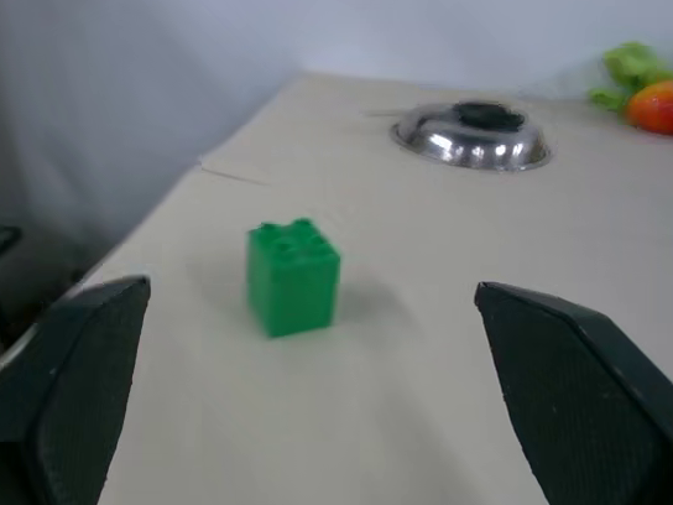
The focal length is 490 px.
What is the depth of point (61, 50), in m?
0.795
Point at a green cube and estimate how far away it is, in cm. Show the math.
Pixel: (293, 263)
Edges: (293, 222), (293, 332)
Size in pixels = 332 - 222 = 110 px
Actual size ~ 5.8 cm
Distance = focal length * actual size / size in pixels = 490 * 5.8 / 110 = 25.8 cm
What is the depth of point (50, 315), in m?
0.075
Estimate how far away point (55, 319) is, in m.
0.074
